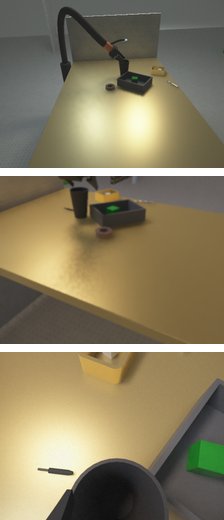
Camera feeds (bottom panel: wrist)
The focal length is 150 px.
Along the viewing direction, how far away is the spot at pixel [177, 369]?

Somewhere near 29.7 centimetres.

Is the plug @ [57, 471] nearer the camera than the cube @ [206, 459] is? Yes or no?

no

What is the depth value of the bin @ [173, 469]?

That's 23.1 centimetres.

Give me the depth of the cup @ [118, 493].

It's about 22.1 centimetres away.

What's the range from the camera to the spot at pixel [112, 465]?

I'd estimate 13.6 centimetres.

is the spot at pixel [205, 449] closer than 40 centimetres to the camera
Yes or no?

yes

